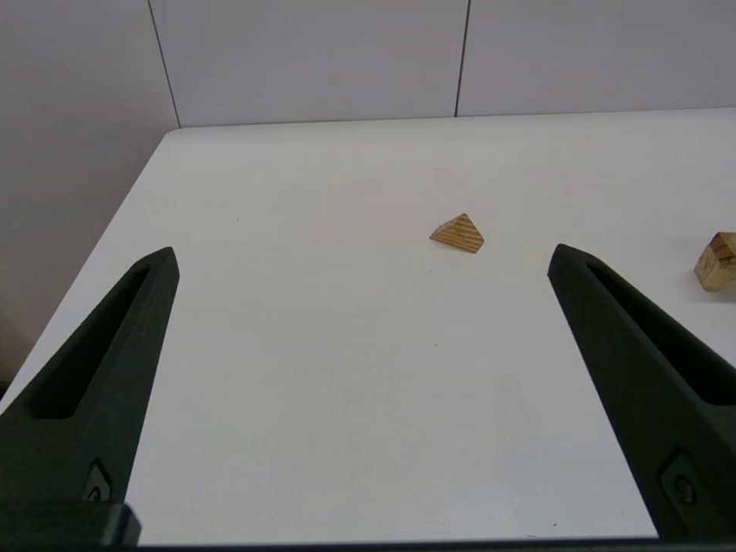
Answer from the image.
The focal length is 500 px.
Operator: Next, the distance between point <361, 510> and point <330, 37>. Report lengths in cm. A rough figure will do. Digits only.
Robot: 58
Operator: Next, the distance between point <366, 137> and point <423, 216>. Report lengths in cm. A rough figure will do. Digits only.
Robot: 20
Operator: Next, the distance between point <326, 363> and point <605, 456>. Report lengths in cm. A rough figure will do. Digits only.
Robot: 19
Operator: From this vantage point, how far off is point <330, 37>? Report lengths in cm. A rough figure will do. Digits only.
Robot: 65
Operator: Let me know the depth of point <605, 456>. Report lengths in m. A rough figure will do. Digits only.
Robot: 0.32
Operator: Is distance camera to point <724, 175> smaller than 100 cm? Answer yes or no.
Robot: Yes
